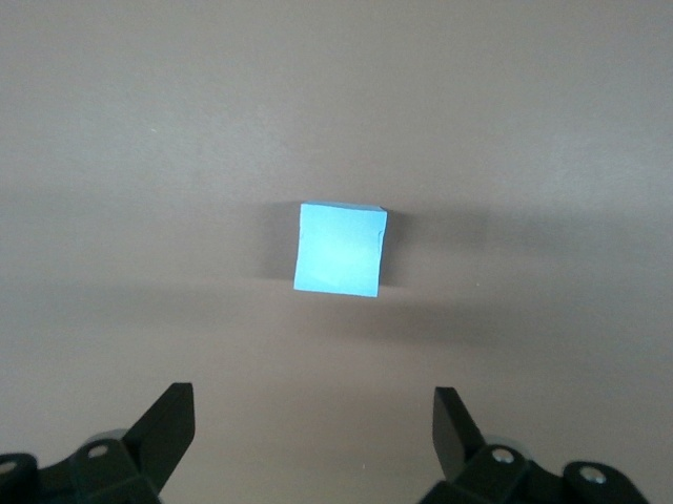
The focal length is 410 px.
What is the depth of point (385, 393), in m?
0.365
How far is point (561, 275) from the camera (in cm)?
34.6
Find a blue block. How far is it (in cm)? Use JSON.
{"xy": [340, 233], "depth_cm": 28.3}
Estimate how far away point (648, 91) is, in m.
0.322
